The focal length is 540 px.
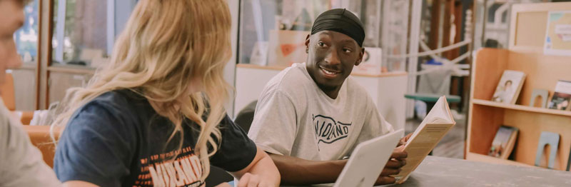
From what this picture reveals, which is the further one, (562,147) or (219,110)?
(562,147)

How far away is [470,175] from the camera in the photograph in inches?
69.2

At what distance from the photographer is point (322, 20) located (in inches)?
67.2

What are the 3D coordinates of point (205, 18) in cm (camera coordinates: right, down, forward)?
(-16, -15, 107)

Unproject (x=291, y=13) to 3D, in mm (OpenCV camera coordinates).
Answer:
(58, -758, 5148)

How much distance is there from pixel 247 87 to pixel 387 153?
3604 millimetres

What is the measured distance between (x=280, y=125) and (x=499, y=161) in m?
2.63

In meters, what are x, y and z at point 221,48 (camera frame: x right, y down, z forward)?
(-0.13, -0.09, 1.11)

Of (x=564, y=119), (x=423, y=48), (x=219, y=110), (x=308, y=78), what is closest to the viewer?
(x=219, y=110)

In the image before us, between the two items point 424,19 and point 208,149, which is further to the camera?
point 424,19

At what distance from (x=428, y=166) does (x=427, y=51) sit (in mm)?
6582

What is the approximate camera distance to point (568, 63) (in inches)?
136

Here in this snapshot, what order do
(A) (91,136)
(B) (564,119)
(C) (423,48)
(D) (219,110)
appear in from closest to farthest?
(A) (91,136)
(D) (219,110)
(B) (564,119)
(C) (423,48)

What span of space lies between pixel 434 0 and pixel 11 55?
9332 mm

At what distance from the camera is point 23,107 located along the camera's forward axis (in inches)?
227

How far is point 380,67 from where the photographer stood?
4.46 metres

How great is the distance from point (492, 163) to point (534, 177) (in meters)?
0.22

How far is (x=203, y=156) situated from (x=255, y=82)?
356cm

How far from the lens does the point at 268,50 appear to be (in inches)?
191

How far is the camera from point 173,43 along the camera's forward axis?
1.05 metres

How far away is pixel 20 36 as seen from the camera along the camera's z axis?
5621 mm

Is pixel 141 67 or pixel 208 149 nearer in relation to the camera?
pixel 141 67

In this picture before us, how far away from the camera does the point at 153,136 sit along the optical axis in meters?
1.07
